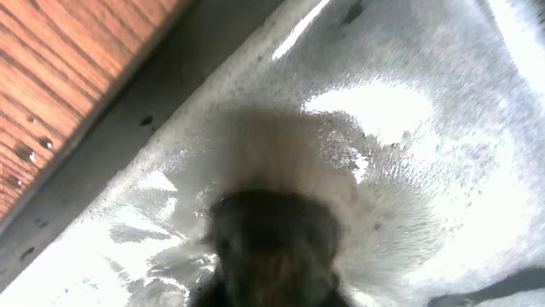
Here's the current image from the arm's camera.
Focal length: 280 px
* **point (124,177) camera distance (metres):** 0.076
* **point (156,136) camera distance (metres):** 0.072
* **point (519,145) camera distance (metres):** 0.077
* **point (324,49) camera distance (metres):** 0.062
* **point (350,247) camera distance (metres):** 0.092
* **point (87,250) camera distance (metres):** 0.086
